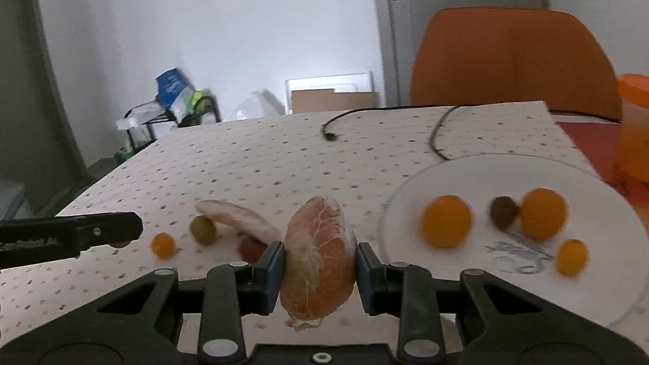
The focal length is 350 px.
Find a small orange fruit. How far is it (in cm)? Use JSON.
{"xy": [446, 219], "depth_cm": 23.6}
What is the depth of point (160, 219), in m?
0.36
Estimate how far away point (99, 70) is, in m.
2.07
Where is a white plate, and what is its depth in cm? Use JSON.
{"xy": [602, 219], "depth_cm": 20.6}
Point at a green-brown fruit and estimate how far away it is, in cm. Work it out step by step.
Position in the image: (203, 229)
Edge pixels: (197, 216), (211, 244)
Apparent size = √((211 - 197)² + (244 - 216)²) = 31 px
Physical size ≈ 2.9 cm
Distance = focal length × physical size / apparent size = 350 × 2.9 / 31 = 32.7 cm
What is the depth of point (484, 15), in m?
0.64
